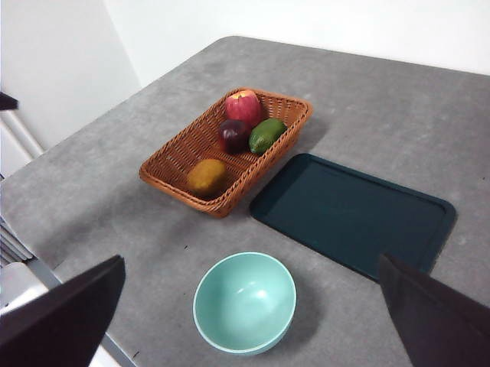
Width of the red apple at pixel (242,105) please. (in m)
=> 0.064 m
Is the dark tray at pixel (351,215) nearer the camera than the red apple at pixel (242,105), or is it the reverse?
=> The dark tray
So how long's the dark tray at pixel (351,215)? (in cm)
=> 26.7 cm
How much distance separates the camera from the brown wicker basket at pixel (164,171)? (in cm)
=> 61.1 cm
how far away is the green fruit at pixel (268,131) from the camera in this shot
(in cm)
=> 59.0 cm
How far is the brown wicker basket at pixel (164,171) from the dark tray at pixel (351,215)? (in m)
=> 0.325 m
